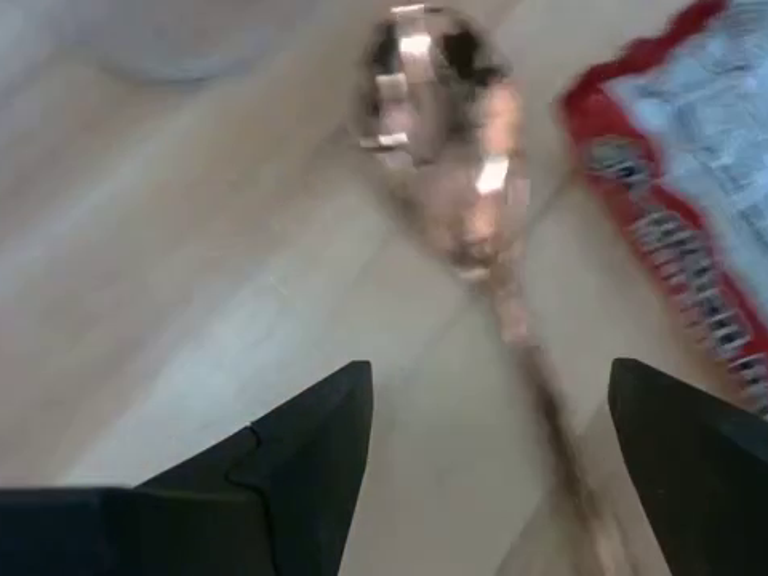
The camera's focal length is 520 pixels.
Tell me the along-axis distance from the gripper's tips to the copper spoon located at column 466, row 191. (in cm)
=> 3.1
